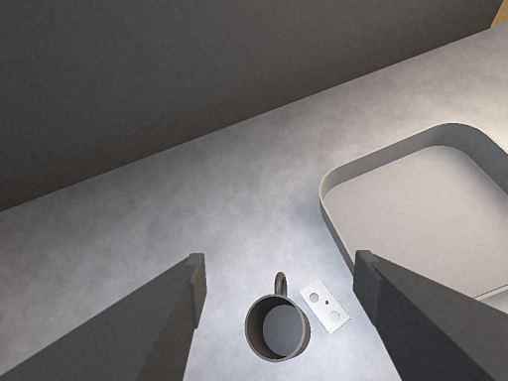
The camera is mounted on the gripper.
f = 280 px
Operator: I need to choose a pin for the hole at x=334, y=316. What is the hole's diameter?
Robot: 1.6 cm
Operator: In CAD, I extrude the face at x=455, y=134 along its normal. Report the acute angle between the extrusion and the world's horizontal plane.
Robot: 0°
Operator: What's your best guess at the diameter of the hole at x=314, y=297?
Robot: 1.5 cm
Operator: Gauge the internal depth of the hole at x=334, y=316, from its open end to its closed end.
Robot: 0.8 cm
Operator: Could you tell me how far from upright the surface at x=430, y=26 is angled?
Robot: 0°
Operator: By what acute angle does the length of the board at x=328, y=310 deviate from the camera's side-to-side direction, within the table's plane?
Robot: 56°
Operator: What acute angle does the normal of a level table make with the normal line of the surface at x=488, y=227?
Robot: 0°
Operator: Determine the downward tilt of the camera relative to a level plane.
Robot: 58°
